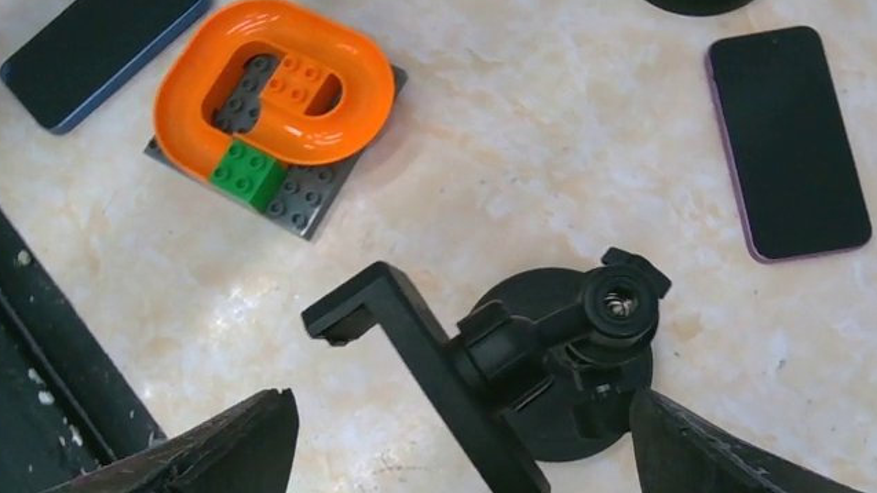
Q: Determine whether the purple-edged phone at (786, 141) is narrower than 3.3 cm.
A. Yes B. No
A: B. No
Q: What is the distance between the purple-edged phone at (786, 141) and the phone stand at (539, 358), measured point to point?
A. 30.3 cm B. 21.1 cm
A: A. 30.3 cm
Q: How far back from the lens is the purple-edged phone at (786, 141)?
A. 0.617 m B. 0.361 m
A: B. 0.361 m
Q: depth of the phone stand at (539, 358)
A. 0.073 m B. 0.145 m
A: B. 0.145 m
